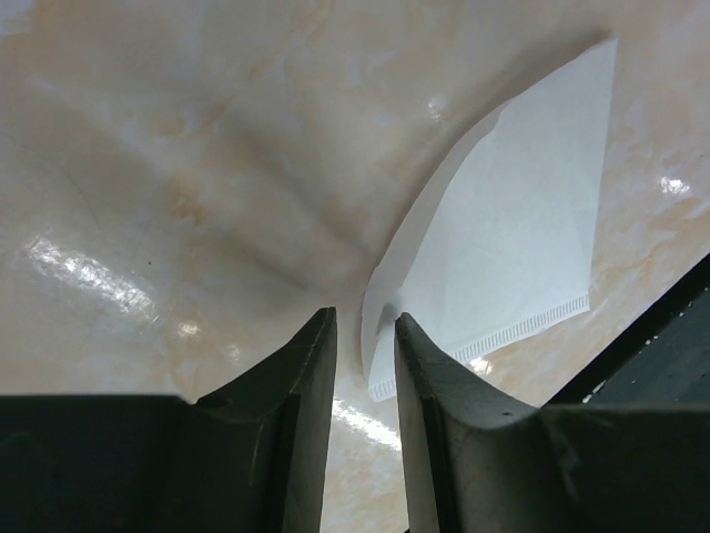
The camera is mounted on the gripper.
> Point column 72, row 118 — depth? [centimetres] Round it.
11 cm
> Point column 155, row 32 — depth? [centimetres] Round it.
11 cm
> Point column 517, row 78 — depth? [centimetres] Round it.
14 cm
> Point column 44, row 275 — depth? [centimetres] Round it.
12 cm
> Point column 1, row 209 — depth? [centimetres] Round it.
11 cm
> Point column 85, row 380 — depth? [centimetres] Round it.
14 cm
